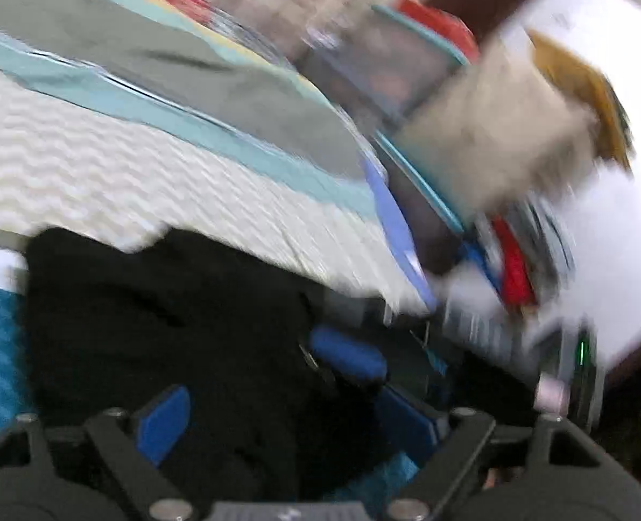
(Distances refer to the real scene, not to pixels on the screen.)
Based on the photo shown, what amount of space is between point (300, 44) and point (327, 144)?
0.763 meters

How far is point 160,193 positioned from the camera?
39.5 cm

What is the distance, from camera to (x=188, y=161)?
495 mm

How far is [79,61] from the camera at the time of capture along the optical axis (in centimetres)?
43.1

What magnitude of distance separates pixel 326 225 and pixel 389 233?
25.2cm

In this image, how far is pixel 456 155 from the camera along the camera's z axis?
903 millimetres

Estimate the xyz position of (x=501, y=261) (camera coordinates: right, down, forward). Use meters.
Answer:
(0.403, -0.004, 0.820)

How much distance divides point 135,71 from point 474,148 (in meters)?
0.745

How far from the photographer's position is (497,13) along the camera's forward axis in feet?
5.756

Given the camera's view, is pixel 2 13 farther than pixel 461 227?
No

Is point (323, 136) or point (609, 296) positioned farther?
point (609, 296)

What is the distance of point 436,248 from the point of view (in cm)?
91.8

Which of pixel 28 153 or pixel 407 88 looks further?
pixel 407 88

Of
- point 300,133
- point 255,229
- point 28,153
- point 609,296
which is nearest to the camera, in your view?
point 28,153

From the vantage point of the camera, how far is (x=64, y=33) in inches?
16.60

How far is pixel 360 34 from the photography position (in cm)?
125.6

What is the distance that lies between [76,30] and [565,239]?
104.6 cm

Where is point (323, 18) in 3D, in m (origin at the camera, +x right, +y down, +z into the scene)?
(0.026, -0.905, 1.289)

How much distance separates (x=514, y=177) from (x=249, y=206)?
658mm

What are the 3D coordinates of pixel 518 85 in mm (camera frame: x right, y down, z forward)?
(539, -480, 911)

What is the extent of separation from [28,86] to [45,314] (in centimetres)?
35.2

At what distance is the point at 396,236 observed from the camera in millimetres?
888

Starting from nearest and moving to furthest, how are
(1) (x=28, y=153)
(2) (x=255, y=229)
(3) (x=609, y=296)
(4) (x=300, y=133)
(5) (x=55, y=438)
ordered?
(5) (x=55, y=438) → (1) (x=28, y=153) → (2) (x=255, y=229) → (4) (x=300, y=133) → (3) (x=609, y=296)
